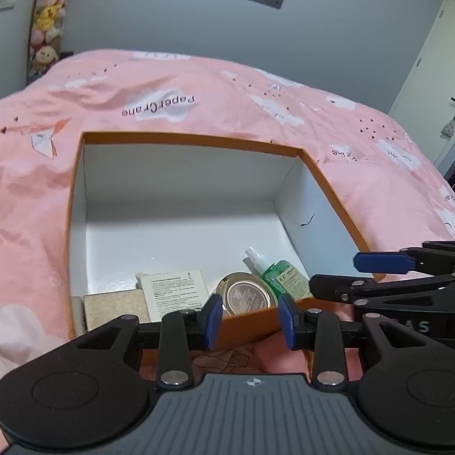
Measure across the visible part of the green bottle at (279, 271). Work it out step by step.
True size ≈ 3.9 cm
Edges: (266, 283), (290, 263)
Size in the image = √((290 - 266)² + (283 - 263)²) = 31 px
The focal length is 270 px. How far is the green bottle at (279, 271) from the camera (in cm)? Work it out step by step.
Depth = focal length × true size / size in the image = 270 × 3.9 / 31 = 34.0 cm
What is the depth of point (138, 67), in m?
0.575
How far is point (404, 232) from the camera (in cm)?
32.1
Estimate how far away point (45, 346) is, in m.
0.152
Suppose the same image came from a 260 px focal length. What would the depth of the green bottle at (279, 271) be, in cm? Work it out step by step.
Depth = focal length × true size / size in the image = 260 × 3.9 / 31 = 32.7 cm
